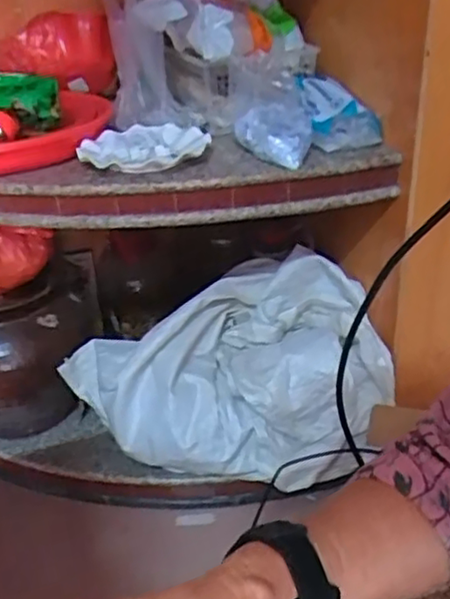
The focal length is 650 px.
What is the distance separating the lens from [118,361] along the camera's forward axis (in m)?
1.083

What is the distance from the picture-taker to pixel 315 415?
1015 mm

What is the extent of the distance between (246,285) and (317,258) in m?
0.129

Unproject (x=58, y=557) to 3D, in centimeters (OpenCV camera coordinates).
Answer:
(-30.5, 47.4, 118.5)

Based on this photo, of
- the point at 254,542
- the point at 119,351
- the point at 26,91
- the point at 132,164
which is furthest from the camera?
the point at 119,351

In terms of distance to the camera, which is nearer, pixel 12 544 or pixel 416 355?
pixel 416 355

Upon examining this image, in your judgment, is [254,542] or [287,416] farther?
[287,416]

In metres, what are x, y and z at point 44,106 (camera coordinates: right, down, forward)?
(-0.271, -0.289, 0.975)

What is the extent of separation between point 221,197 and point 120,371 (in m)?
0.366

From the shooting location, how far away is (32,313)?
3.670 ft

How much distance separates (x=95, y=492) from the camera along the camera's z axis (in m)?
1.159

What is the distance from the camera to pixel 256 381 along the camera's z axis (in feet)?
3.268

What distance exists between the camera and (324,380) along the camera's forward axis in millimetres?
987

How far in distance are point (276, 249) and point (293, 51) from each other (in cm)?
38.0

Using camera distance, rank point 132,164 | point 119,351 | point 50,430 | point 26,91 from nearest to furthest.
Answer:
point 132,164 → point 26,91 → point 119,351 → point 50,430

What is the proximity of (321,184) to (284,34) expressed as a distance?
29.5 cm

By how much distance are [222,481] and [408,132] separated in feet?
2.111

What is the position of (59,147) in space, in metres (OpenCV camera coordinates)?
(-0.234, -0.216, 0.920)

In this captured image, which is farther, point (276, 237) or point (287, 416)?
point (276, 237)

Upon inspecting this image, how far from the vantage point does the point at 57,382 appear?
1.193 m

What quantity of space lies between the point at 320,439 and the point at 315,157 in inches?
17.58

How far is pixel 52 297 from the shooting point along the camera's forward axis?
3.764ft

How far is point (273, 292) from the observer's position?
1.105m
